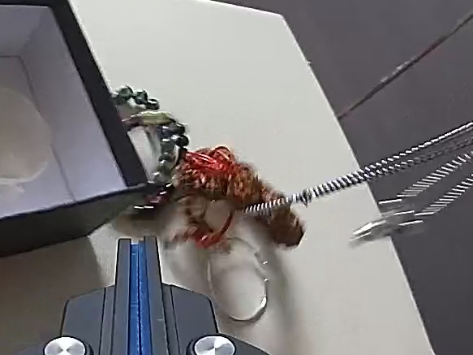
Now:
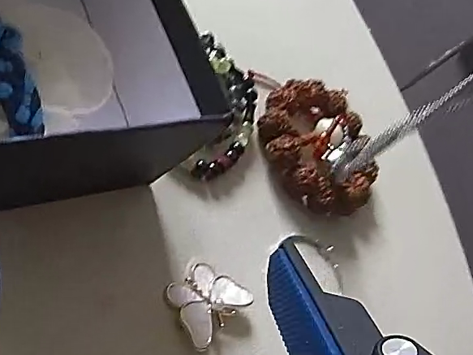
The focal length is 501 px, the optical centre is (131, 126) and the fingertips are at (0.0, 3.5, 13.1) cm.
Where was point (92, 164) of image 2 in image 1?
[31, 231]
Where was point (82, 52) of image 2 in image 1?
[23, 126]
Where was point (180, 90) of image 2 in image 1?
[108, 161]
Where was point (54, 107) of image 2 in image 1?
[1, 179]
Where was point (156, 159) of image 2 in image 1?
[90, 221]
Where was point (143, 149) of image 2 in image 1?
[76, 217]
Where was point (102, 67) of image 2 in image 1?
[42, 136]
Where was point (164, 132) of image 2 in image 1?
[93, 203]
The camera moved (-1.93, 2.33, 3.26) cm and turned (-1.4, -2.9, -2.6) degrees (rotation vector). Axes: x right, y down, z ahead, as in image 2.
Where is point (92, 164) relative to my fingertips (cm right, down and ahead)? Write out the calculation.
Match in image 1: (31, 231)
Lens distortion: too large to triangulate
Estimated depth ≈ 16.7 cm
Right of the camera = (x - centre x) * depth / focal length = (92 - 131) * 16.7 / 501 = -1.3 cm
Down from the camera = (y - centre y) * depth / focal length = (164 - 126) * 16.7 / 501 = 1.3 cm
Offset = (right, down, depth) - fingertips = (-1.3, 1.3, 16.7) - (0.0, 3.5, 13.1) = (-1.3, -2.2, 3.6) cm
If I closed now, would that point be between the fingertips? no
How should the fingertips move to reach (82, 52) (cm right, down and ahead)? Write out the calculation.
Match in image 1: (23, 126)
Lens distortion: small
Corrected for the turn = (23, 126) rotated by (1.4, 2.9, 2.6) degrees = (50, 110)
Disparity in y = 110 - 52 = 58 px
Pixels from centre = 110 - 126 = -16 px
Depth = (focal length * move down - pixels from centre * move ahead) / disparity = (501 * 2.33 - (-16) * 3.26) / 58 = (1167.33 - (-52.16)) / 58 = 1219.49 / 58 = 21.0 cm
Right of the camera = (x - centre x) * depth / focal length = (82 - 131) * 21.0 / 501 = -2.1 cm
Down from the camera = (y - centre y) * depth / focal length = (52 - 126) * 21.0 / 501 = -3.1 cm
Offset = (right, down, depth) - fingertips = (-2.1, -3.1, 21.0) - (0.0, 3.5, 13.1) = (-2.1, -6.6, 7.9) cm
If I closed now, would that point be between the fingertips? no
